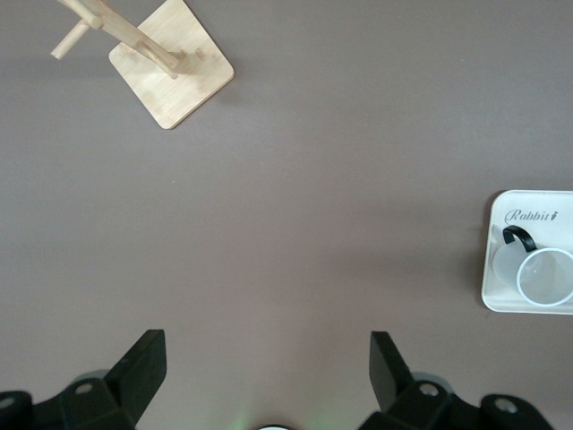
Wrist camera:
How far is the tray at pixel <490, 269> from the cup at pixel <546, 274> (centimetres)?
8.8 centimetres

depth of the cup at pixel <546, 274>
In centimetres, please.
59.4 centimetres

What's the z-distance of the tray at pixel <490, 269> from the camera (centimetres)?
61.8 centimetres

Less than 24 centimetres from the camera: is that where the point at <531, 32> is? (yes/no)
no

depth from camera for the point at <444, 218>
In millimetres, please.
612 millimetres

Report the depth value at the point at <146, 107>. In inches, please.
23.9 inches

